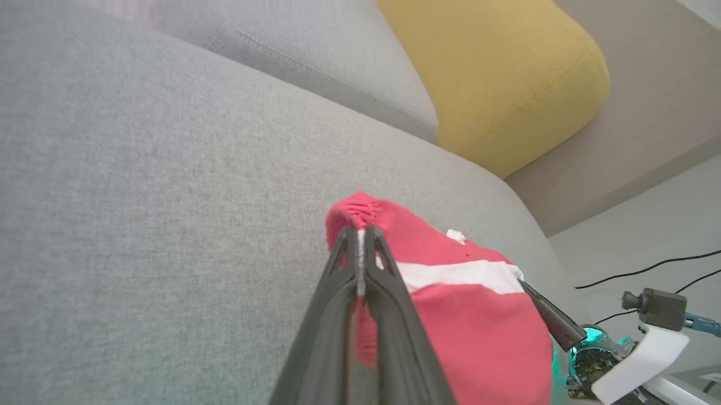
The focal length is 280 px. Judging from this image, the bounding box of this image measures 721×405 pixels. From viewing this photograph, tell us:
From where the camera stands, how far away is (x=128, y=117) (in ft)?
0.516

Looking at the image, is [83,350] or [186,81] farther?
[186,81]

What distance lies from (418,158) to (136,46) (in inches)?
12.20

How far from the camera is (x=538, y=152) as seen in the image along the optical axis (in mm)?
775

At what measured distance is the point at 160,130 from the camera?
16.6 centimetres

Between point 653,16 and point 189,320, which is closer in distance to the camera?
point 189,320

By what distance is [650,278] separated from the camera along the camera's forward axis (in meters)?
0.769

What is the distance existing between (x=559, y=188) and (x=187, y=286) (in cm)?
93.6

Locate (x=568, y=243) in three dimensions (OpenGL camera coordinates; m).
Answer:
(0.727, -0.095, -0.949)

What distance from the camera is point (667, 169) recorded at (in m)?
0.637

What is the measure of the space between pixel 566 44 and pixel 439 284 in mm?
691

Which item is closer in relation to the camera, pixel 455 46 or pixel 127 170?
pixel 127 170

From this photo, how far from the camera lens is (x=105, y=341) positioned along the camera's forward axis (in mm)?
104

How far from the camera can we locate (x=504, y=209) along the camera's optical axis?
1.637ft

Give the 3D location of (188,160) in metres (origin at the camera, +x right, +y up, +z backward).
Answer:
(-0.106, 0.035, -0.166)

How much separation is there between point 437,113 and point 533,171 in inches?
14.24

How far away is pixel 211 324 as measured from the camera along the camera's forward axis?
13.0 cm
